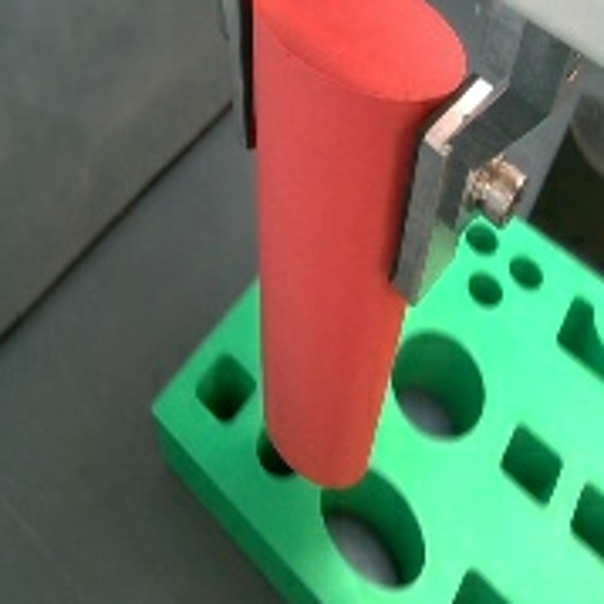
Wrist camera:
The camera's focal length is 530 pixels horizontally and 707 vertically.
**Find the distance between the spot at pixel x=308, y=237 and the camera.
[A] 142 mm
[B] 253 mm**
A

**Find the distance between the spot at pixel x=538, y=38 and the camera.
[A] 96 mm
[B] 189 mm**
A

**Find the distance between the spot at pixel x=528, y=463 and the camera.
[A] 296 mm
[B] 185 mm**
A

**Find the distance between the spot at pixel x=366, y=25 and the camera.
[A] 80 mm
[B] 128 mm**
B

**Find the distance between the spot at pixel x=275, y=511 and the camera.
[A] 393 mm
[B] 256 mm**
B

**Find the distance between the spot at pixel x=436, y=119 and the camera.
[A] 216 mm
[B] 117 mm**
B

